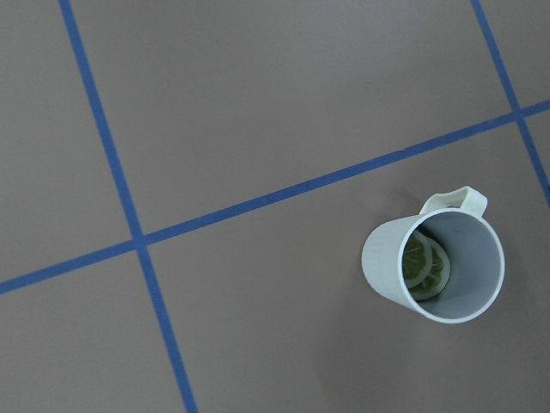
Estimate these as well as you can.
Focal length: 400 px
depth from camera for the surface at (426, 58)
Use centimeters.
41.1 cm
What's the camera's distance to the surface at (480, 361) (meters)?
0.390 m
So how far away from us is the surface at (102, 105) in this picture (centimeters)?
37.4 cm
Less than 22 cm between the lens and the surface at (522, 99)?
no
